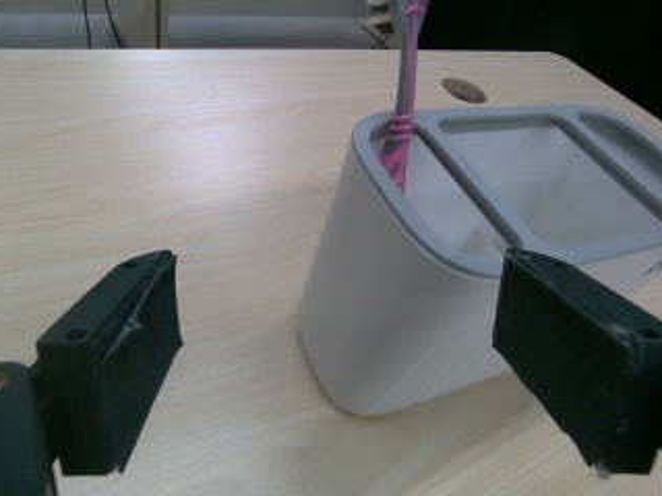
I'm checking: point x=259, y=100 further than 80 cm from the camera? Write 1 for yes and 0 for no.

0

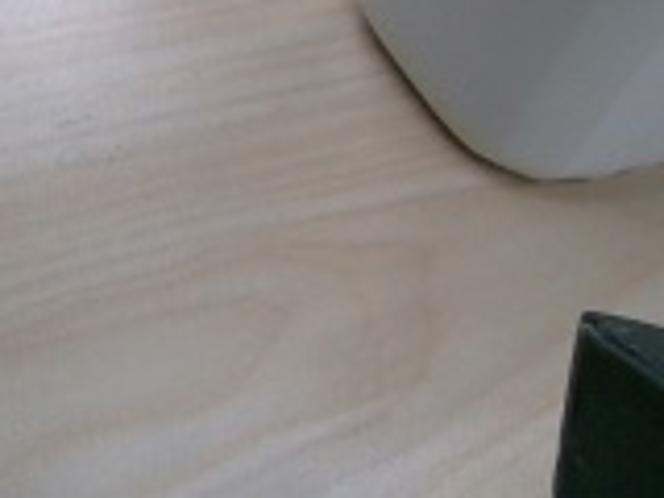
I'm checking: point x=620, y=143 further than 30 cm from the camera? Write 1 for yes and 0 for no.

0

